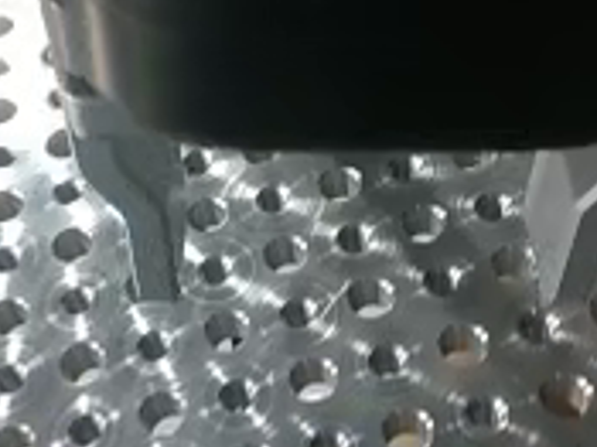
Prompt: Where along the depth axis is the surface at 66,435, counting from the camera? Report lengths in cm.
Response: 18.9

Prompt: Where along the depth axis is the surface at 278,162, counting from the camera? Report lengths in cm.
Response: 22.0

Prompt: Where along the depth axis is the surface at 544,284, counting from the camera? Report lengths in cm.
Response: 18.6

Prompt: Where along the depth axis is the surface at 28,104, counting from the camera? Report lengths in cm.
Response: 23.9

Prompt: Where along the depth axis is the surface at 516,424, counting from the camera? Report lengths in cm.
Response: 18.0

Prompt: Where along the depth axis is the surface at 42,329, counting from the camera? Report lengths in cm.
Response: 20.3

